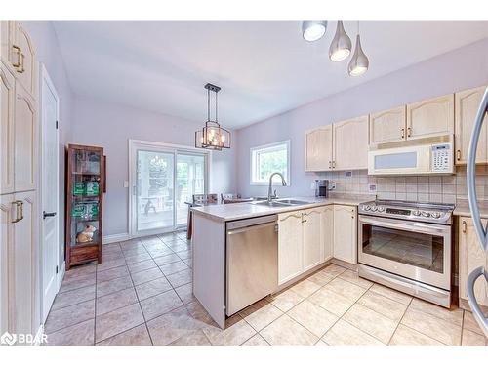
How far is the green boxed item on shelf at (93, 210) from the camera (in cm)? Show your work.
Edge pixels: (92, 202), (92, 218)
Actual size ~ 22.5 cm
Size in the image = 218 - 202 = 16 px
Focal length ~ 190 px
Depth = focal length * actual size / size in the image = 190 * 22.5 / 16 = 267.2 cm
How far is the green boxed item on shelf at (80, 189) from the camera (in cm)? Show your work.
Edge pixels: (79, 181), (79, 195)
Actual size ~ 19.0 cm
Size in the image = 195 - 181 = 14 px
Depth = focal length * actual size / size in the image = 190 * 19.0 / 14 = 257.9 cm
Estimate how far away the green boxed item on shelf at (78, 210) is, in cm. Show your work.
Edge pixels: (78, 204), (78, 217)
Actual size ~ 18.5 cm
Size in the image = 217 - 204 = 13 px
Depth = focal length * actual size / size in the image = 190 * 18.5 / 13 = 270.4 cm
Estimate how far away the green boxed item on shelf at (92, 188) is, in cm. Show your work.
Edge pixels: (92, 181), (92, 196)
Actual size ~ 21.5 cm
Size in the image = 196 - 181 = 15 px
Depth = focal length * actual size / size in the image = 190 * 21.5 / 15 = 272.3 cm
